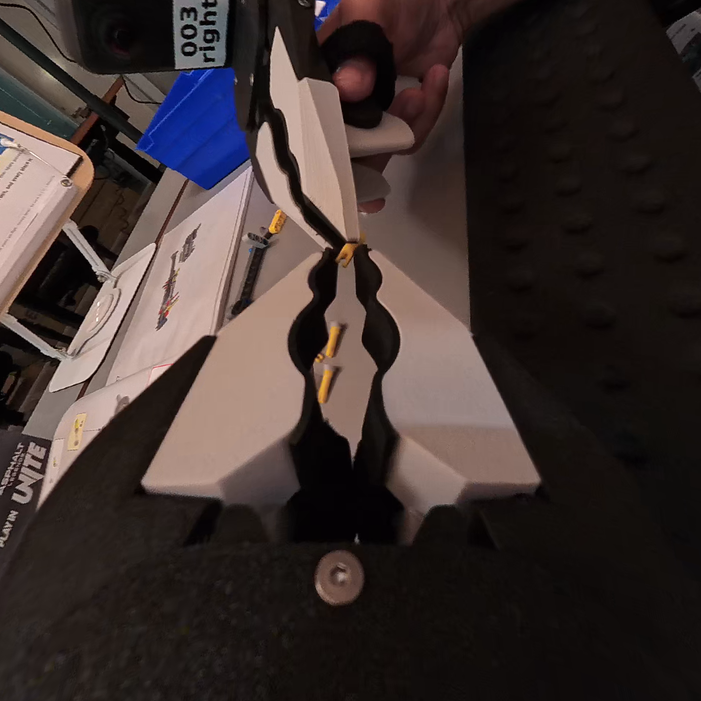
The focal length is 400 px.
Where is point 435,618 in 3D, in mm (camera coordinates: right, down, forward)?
(10, 30, 51)

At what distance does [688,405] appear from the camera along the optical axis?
0.378 ft

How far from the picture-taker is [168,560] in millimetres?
55

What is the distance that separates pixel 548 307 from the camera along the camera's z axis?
5.92 inches

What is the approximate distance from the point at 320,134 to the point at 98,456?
0.404 ft

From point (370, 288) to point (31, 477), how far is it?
0.467 m

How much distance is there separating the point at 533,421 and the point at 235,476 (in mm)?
55

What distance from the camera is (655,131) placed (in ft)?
0.492

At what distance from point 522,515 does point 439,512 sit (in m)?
0.013

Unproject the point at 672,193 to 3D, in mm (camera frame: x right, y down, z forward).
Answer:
(116, -58, 138)

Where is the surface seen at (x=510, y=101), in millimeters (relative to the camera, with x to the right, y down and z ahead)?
(90, -141, 207)

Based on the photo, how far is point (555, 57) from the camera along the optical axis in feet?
0.655

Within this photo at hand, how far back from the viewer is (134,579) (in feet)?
0.176

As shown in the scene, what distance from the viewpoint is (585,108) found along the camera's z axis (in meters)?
0.174

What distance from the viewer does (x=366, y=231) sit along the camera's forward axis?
27.6 centimetres

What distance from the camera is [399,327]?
0.098m
